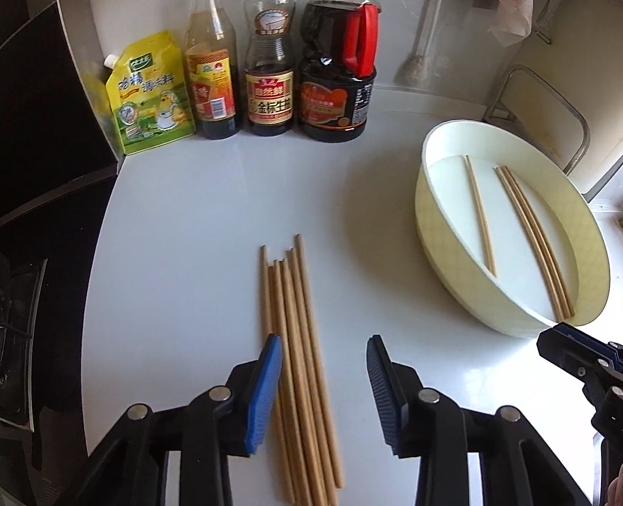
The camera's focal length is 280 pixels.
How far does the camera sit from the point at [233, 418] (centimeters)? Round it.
~7 cm.

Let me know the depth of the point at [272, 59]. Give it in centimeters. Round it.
~28 cm.

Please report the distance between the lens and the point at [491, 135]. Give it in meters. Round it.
~0.31 m.

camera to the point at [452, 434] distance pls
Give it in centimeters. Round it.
~5 cm.

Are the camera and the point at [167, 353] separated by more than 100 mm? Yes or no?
Yes.

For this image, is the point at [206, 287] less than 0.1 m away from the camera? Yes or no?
No.

